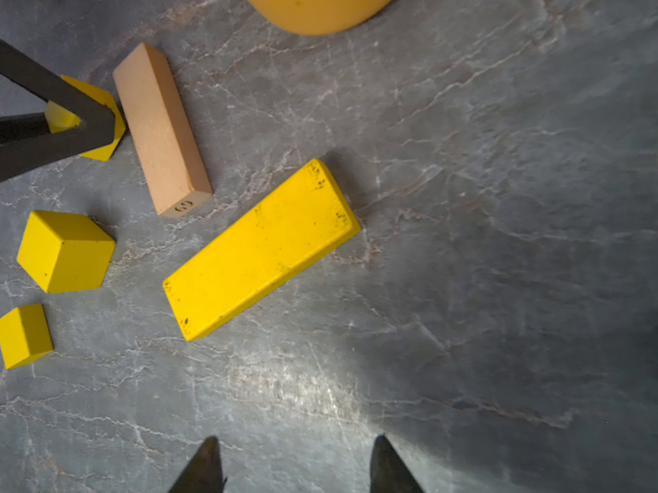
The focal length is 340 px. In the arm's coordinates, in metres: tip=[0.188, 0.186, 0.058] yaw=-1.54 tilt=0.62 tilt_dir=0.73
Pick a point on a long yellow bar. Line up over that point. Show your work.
Long yellow bar: at (261, 251)
Going straight down, the gripper lands at: (342, 399)
Gap right in the image ≈ -0.029 m
Gap up in the image ≈ 0.057 m
Image right, in the arm's axes = (cos(yaw), sin(yaw)) = (cos(-1.54), sin(-1.54)) = (0.031, -1.000)
Image up, in the arm's axes = (-sin(yaw), cos(yaw)) = (1.000, 0.031)
Move = gap right × image right + gap up × image up = -0.029 × (0.031, -1.000) + 0.057 × (1.000, 0.031) = (0.056, 0.031) m
Goal = tip + move = (0.188, 0.186) + (0.056, 0.031) = (0.244, 0.217) m
Distance to move = √(0.056² + 0.031²) = 0.064 m
Already lined up (within 0.02 m)? 0.064 ≥ 0.02, so no
